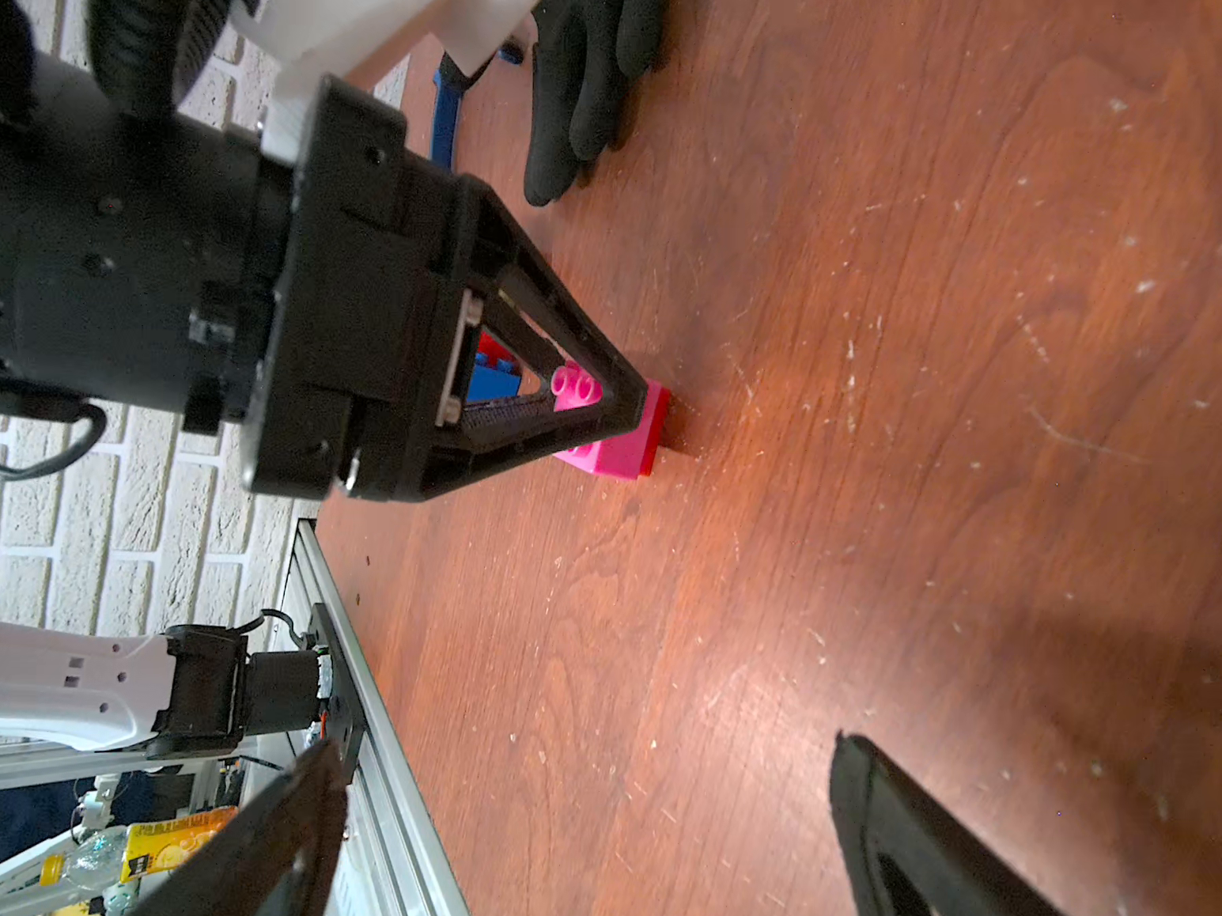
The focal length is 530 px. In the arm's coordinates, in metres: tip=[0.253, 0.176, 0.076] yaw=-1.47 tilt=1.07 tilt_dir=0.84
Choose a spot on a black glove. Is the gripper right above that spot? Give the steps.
Black glove: pixel (599, 37)
Where the gripper would land: (805, 722)
Error right in the picture ≈ -0.062 m
Error up in the picture ≈ 0.252 m
Picture right, in the arm's axes = (cos(yaw), sin(yaw)) = (cos(-1.47), sin(-1.47)) = (0.101, -0.995)
Picture up, in the arm's axes = (-sin(yaw), cos(yaw)) = (0.995, 0.101)
Move = error right · picture right + error up · picture up = -0.062 · (0.101, -0.995) + 0.252 · (0.995, 0.101) = (0.244, 0.087) m
Target = tip + move = (0.253, 0.176) + (0.244, 0.087) = (0.497, 0.263) m
Distance to move = √(0.244² + 0.087²) = 0.259 m
Lined up (within 0.02 m)? 0.259 ≥ 0.02, so no
